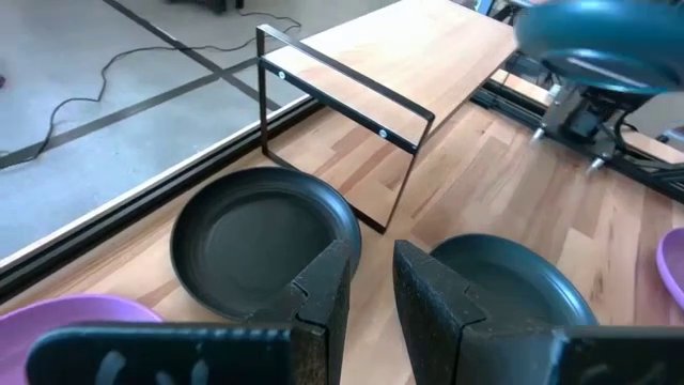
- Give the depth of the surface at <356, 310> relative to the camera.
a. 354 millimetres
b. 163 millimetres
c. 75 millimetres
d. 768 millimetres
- a.
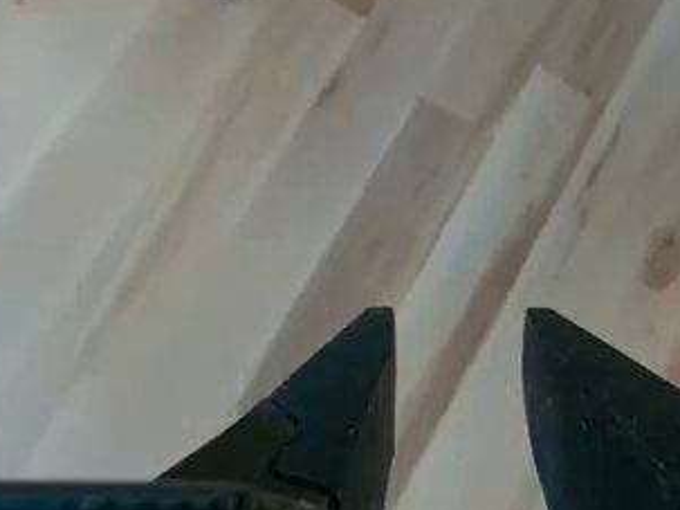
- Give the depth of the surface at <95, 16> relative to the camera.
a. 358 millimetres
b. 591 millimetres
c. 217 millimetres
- a.
